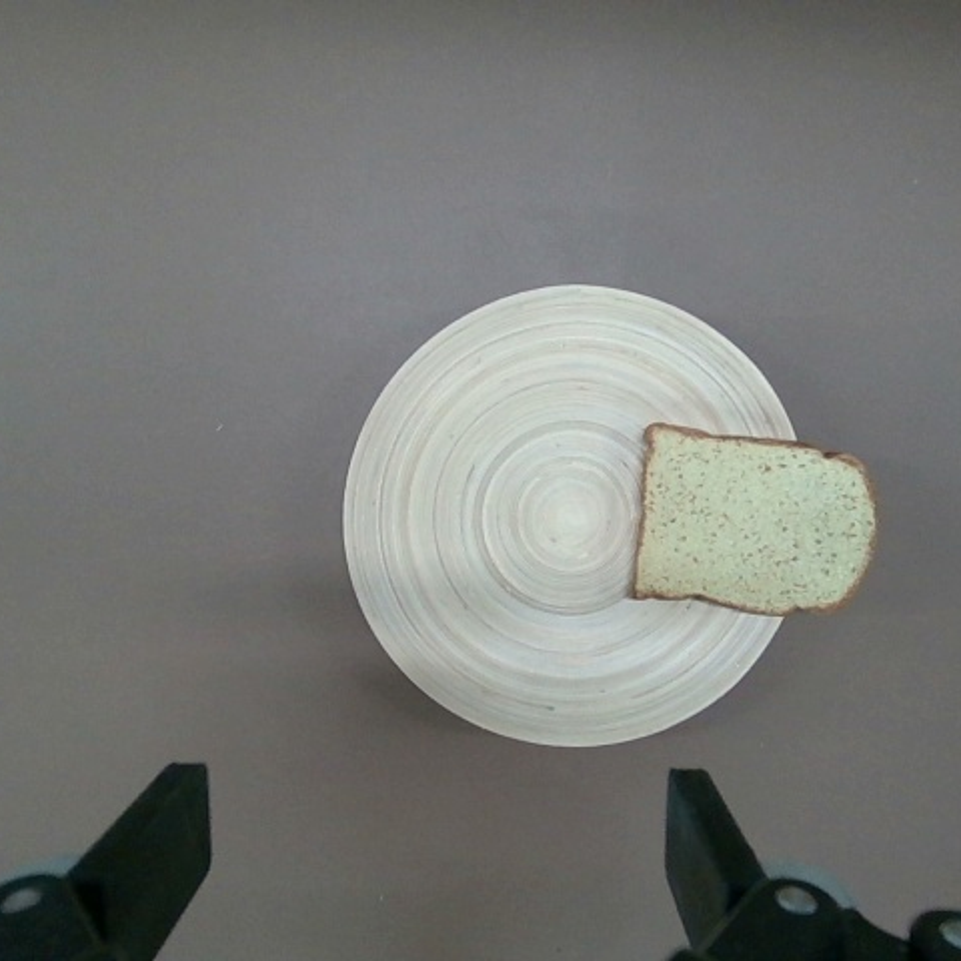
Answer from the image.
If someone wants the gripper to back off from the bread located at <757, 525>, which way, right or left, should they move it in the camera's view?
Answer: left
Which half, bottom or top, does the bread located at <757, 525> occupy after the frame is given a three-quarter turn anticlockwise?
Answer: bottom
